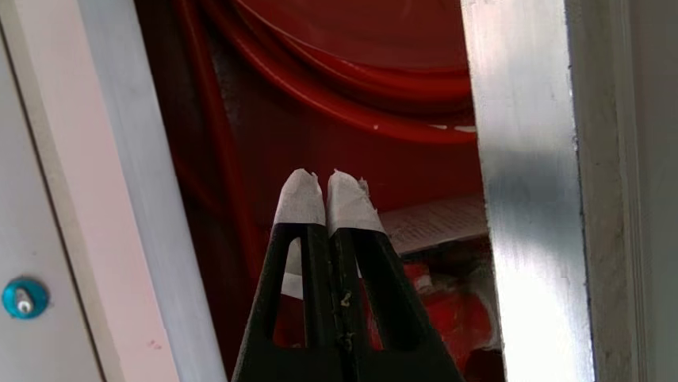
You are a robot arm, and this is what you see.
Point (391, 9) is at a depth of 41.0 cm.
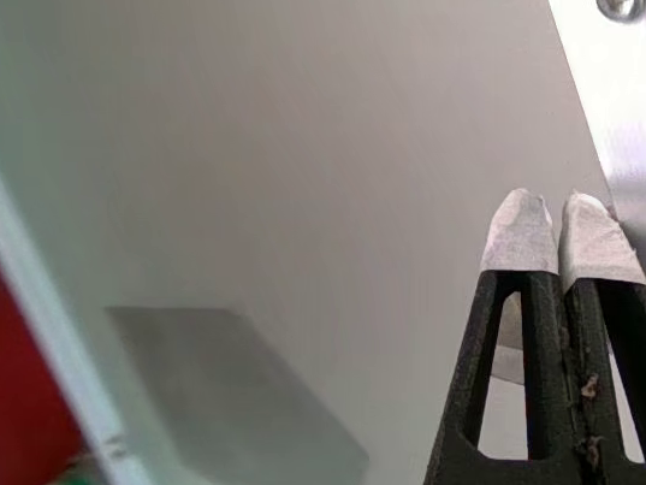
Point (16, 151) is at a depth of 56.3 cm.
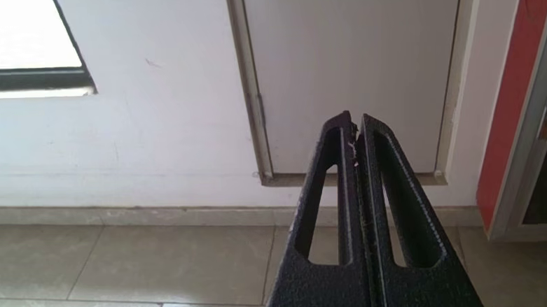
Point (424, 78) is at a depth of 113.7 cm.
